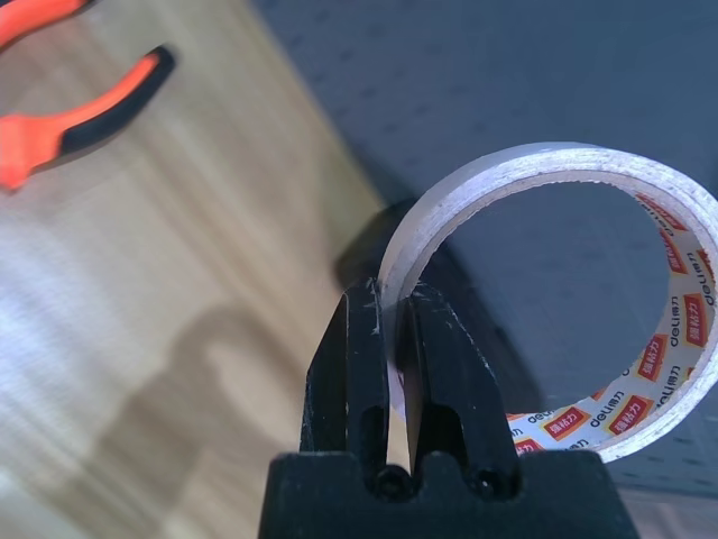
**distance camera point (39, 298)**
6.2 in

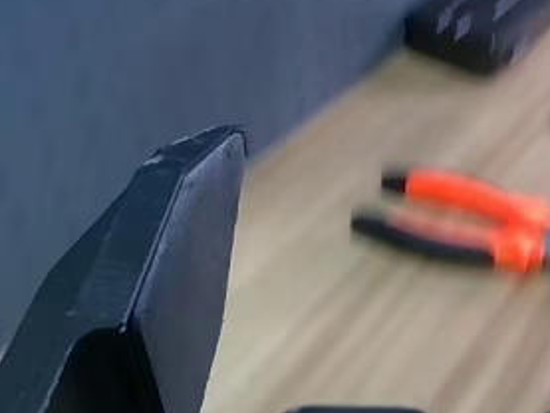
**distance camera point (219, 282)**
4.6 in

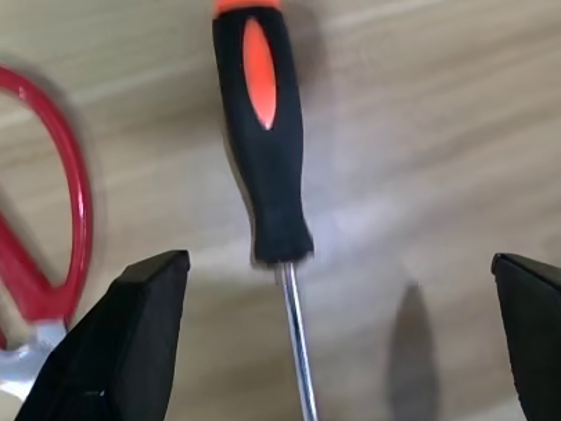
**distance camera point (489, 92)**
7.2 in

